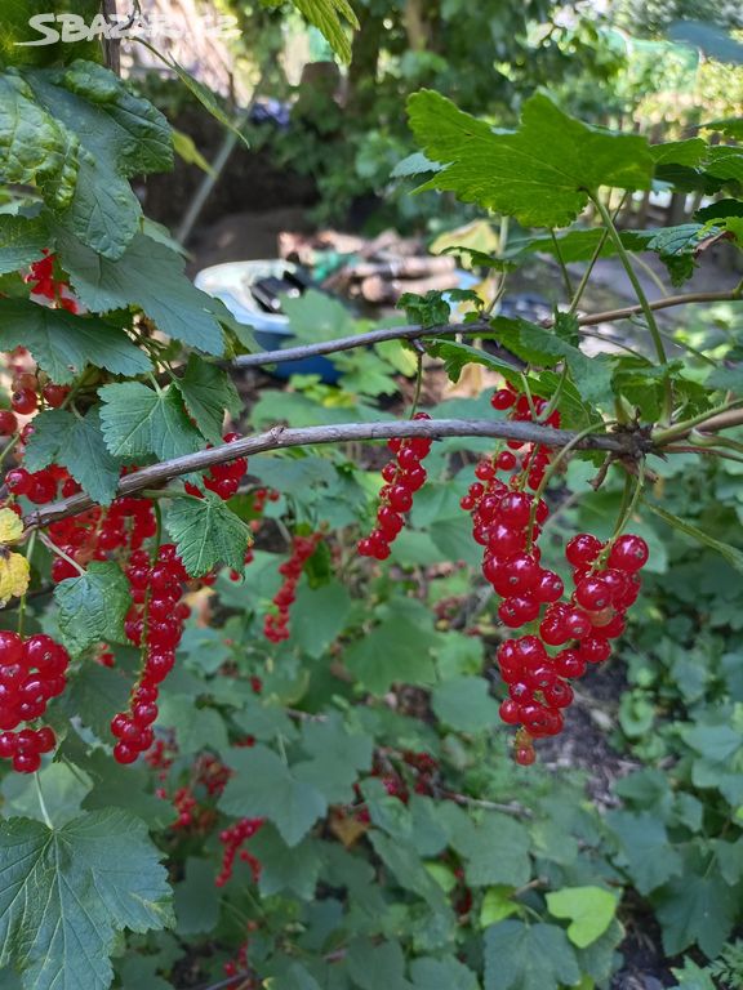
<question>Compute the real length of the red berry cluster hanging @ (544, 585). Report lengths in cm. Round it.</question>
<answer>10</answer>
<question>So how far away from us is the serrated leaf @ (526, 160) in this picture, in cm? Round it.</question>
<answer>32</answer>
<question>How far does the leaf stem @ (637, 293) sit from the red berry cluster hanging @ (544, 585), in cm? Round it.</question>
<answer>9</answer>
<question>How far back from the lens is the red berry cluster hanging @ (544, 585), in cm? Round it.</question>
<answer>32</answer>
